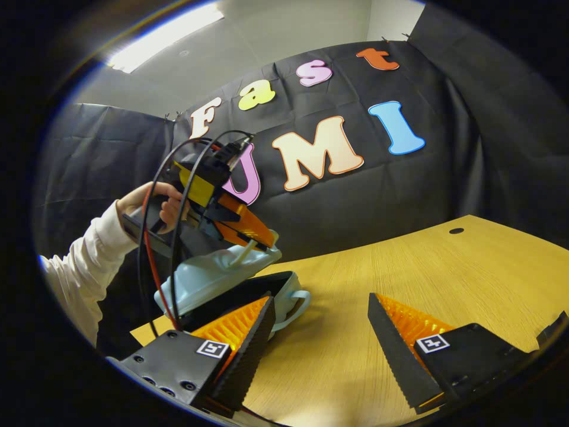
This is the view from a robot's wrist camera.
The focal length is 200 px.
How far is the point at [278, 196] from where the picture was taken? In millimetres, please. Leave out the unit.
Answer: 937
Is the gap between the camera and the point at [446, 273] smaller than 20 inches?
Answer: Yep.
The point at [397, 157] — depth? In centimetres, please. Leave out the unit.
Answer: 70.8
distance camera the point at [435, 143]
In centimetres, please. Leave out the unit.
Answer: 62.7
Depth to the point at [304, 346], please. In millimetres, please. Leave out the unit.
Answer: 249
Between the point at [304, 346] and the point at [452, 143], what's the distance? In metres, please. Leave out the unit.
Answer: 1.064
